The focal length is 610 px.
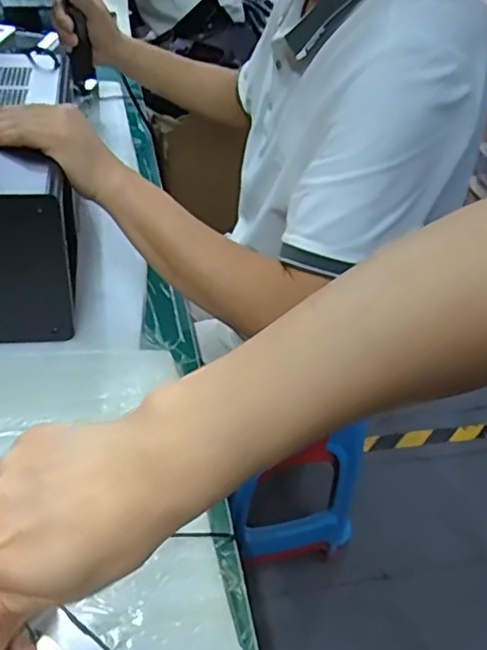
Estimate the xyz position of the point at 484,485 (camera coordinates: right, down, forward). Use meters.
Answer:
(0.595, 0.400, 1.542)

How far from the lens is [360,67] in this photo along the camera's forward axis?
0.604m

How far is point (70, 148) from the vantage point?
0.622 m

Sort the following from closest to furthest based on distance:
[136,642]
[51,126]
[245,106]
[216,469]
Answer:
[216,469]
[136,642]
[51,126]
[245,106]

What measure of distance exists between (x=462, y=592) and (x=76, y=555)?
4.557 feet

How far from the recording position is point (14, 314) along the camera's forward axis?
0.669m

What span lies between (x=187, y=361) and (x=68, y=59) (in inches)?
22.78

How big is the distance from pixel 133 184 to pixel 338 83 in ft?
0.751

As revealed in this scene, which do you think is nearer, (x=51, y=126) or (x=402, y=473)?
(x=51, y=126)

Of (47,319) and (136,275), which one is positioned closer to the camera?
(47,319)

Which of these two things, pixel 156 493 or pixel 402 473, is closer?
pixel 156 493

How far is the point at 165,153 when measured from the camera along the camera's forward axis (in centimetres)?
130.0

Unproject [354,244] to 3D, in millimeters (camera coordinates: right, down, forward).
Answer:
(108, -77, 612)

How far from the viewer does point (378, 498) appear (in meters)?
1.430

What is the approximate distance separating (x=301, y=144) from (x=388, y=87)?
0.113 m

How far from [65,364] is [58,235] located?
0.150 meters

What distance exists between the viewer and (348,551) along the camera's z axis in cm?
135.3

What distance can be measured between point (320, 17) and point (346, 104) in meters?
0.130

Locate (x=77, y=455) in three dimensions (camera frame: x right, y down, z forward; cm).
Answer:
(-7.7, 6.0, 27.6)

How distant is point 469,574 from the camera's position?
1.439m

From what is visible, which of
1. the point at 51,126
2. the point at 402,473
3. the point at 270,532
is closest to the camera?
the point at 51,126

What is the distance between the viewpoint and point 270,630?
127.2 cm

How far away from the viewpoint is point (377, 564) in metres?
1.368
